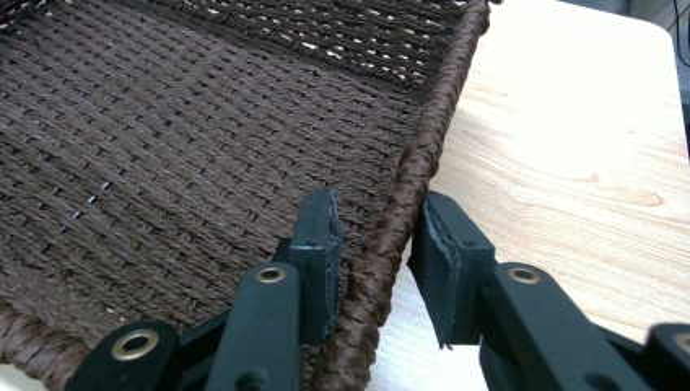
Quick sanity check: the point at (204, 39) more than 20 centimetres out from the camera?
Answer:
Yes.
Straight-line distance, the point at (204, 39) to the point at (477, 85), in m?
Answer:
Around 0.235 metres.
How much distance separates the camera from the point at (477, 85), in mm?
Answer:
It's roughly 300 millimetres from the lens.
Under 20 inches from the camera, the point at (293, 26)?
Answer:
Yes.
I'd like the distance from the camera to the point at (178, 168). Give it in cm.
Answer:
Approximately 22.9 centimetres.
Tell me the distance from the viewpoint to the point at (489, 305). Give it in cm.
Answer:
Approximately 7.2 centimetres.
